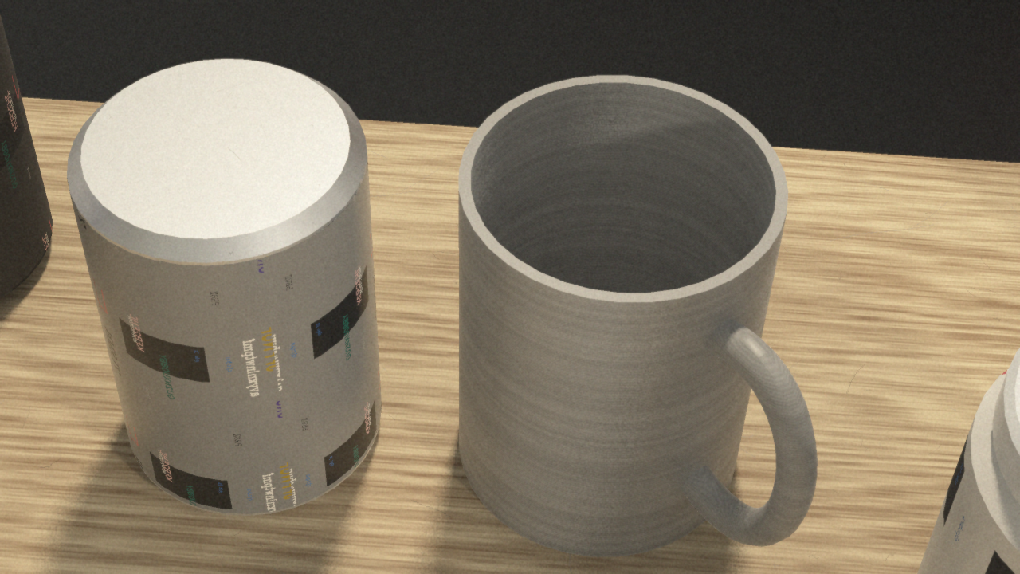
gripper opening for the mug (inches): 3.1
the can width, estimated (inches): 2.8
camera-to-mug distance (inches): 15.7
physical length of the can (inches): 5.0
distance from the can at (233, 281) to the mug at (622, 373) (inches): 3.8
